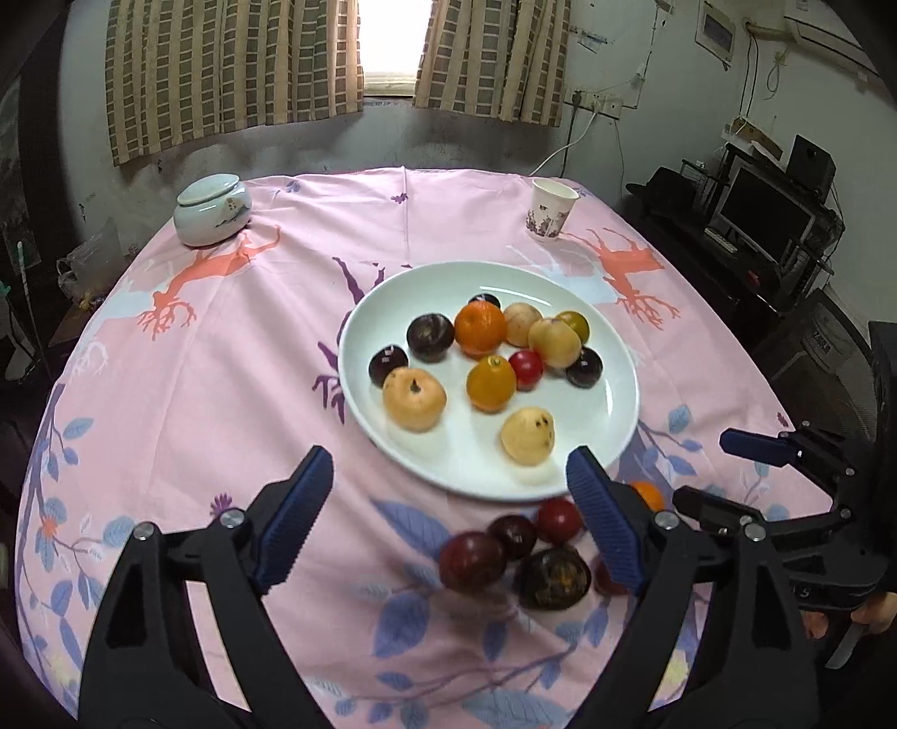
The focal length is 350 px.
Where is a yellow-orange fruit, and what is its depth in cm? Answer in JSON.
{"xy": [491, 383], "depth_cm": 25.4}
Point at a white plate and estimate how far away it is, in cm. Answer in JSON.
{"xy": [595, 432], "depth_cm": 26.1}
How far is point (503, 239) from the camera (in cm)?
47.2
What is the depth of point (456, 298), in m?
0.352
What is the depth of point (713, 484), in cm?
23.3
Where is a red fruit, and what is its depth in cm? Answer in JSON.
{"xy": [558, 519], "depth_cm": 19.6}
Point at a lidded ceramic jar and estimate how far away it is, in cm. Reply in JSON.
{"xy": [212, 211], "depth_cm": 38.3}
